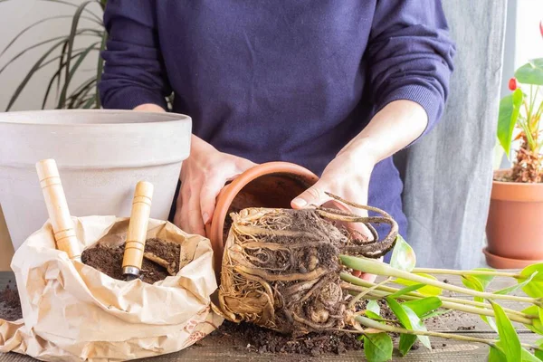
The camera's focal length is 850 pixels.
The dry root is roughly 141 mm across.
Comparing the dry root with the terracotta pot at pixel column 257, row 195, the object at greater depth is the terracotta pot.
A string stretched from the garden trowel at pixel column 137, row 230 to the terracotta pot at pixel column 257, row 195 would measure 223 mm.
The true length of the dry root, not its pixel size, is 209 mm.
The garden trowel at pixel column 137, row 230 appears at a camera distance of 945 mm.
